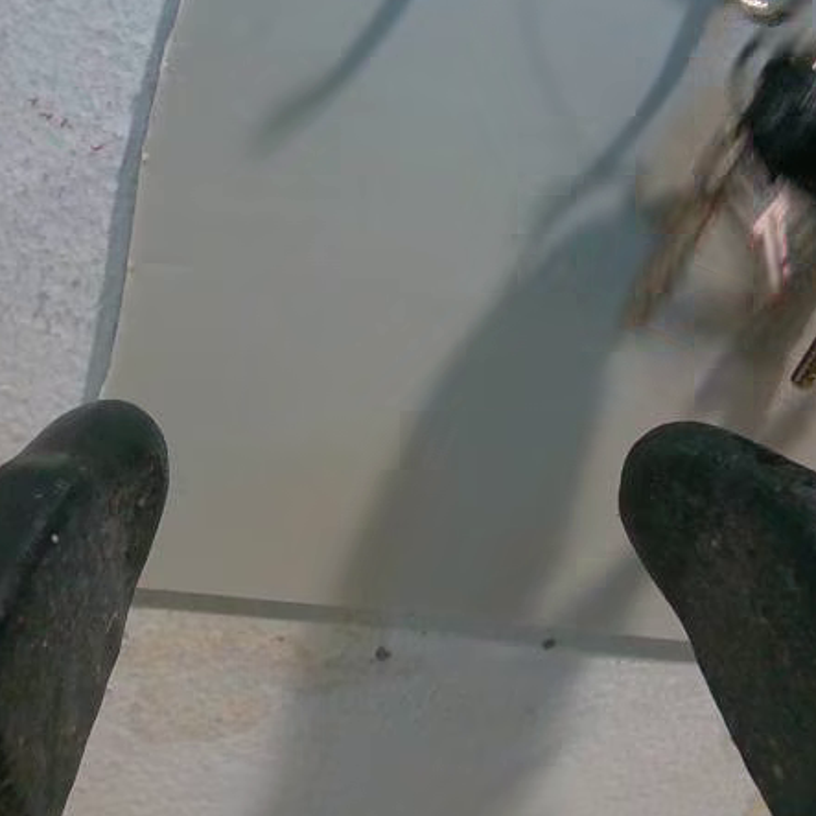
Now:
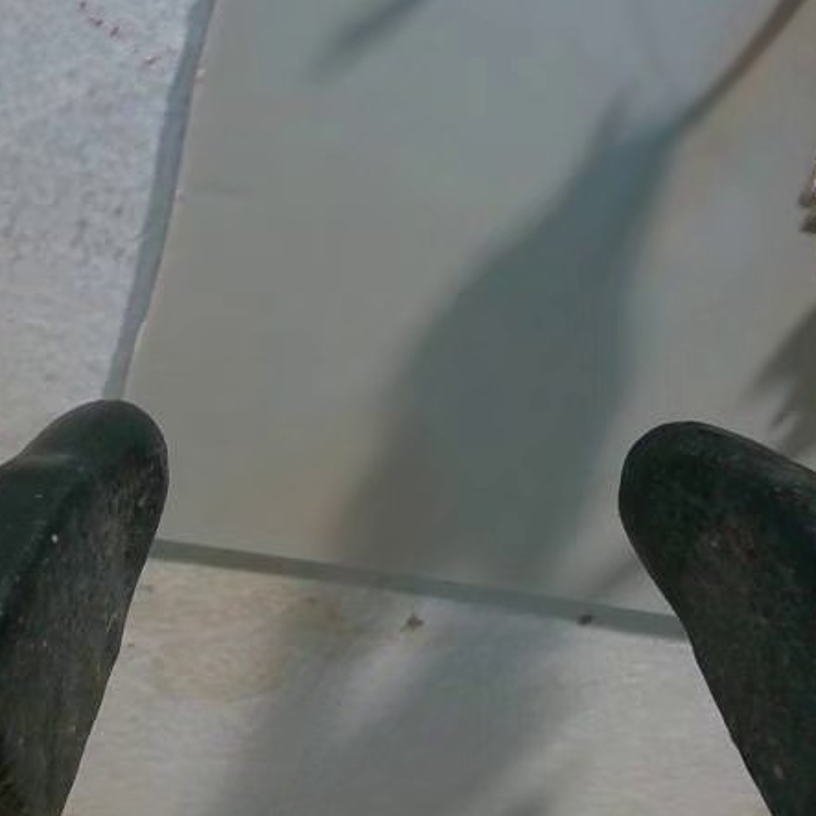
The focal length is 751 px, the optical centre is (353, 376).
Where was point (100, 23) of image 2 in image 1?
[50, 116]
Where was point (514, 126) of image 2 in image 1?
[439, 188]
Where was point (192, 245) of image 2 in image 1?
[146, 311]
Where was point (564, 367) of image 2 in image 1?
[505, 405]
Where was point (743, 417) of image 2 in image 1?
hidden
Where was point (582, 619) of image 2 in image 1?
[546, 644]
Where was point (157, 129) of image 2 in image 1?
[108, 208]
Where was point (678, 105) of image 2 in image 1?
[590, 163]
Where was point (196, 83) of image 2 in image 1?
[141, 165]
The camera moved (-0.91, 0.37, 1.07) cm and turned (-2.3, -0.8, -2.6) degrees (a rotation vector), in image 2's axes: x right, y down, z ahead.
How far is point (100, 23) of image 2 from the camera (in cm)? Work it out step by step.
Same point in image 1: (50, 116)
Lens distortion: small
With the camera's turn undone = (50, 116) rotated by (2.3, 0.8, 2.6) degrees = (70, 70)
Shift in y = 70 - 23 = 47 px
Pixels from centre = 70 - 376 = -306 px
Depth = (focal length · move down - pixels from centre · move ahead) / shift = (751 · 0.37 - (-306) · 1.07) / 47 = (277.87 - (-327.42)) / 47 = 605.29 / 47 = 12.9 cm
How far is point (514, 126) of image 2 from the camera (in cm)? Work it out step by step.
Same point in image 1: (439, 188)
Lens distortion: small
With the camera's turn undone = (439, 188) rotated by (2.3, 0.8, 2.6) degrees = (460, 160)
Shift in x = 460 - 514 = -54 px
Pixels from centre = 460 - 353 = 107 px
Depth = (focal length · move right - pixels from centre · move ahead) / shift = (751 · (-0.91) - 107 · 1.07) / (-54) = (-683.41 - 114.49) / (-54) = -797.9 / (-54) = 14.8 cm
